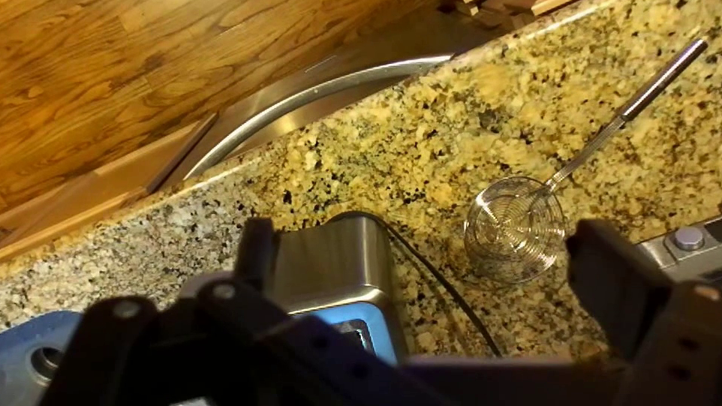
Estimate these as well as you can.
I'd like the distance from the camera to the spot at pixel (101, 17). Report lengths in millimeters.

1567 mm

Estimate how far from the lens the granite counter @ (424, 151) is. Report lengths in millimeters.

731 mm

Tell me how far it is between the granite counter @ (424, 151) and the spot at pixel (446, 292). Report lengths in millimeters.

218 mm

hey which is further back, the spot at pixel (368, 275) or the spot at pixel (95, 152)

the spot at pixel (95, 152)

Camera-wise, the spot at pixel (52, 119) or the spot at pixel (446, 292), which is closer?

the spot at pixel (446, 292)

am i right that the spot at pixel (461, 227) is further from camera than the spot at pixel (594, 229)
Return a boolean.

true

